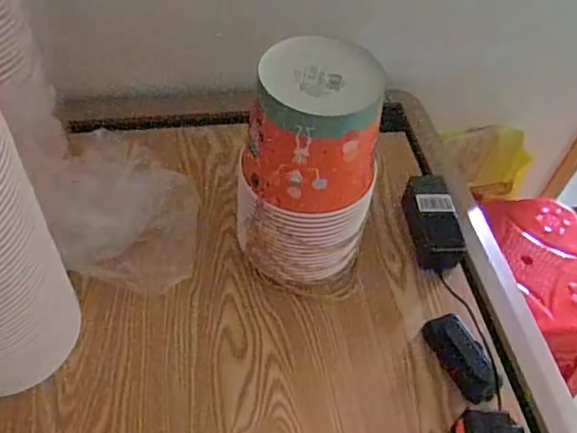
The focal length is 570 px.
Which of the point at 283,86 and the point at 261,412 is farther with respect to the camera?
the point at 261,412

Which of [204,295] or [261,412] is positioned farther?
[204,295]

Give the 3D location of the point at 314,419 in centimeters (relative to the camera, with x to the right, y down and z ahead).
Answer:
(2.9, 22.2, 62.4)

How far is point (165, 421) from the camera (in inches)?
23.91

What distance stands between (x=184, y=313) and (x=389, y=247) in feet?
0.943

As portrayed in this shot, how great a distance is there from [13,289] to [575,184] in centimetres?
214.5

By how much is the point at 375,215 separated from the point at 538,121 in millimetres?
740

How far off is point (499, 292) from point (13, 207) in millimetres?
584

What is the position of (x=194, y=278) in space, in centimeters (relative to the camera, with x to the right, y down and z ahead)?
(-11.6, 7.6, 70.0)

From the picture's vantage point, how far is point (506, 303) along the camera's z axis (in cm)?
73.5

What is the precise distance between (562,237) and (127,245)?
2.524 feet

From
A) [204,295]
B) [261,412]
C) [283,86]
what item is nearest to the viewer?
[283,86]

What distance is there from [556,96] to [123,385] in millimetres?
1138

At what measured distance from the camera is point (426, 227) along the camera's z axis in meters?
0.758

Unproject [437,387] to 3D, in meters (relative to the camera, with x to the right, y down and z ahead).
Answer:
(0.171, 0.196, 0.652)

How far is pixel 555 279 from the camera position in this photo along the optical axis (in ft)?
3.132

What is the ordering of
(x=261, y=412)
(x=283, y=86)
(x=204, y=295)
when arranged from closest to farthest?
(x=283, y=86)
(x=261, y=412)
(x=204, y=295)

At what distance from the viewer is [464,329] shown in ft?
2.257

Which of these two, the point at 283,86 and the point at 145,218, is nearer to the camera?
the point at 283,86

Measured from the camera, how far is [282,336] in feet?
2.225

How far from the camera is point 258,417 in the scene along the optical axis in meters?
0.620

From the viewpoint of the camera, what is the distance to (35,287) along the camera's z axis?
560 millimetres

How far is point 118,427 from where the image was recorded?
1.967 ft
